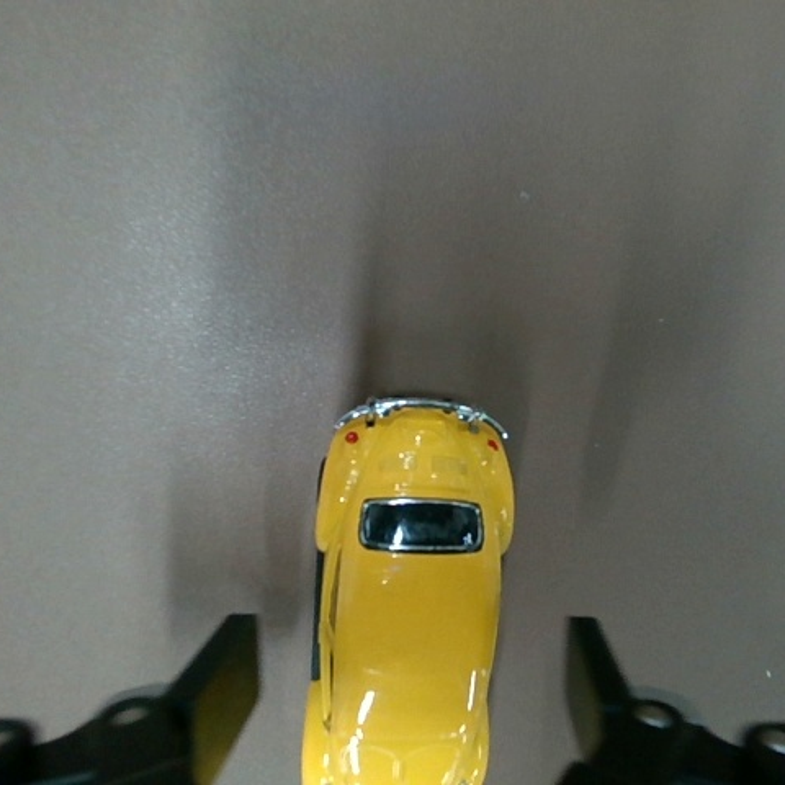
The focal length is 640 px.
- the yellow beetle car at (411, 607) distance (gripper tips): 45 millimeters.
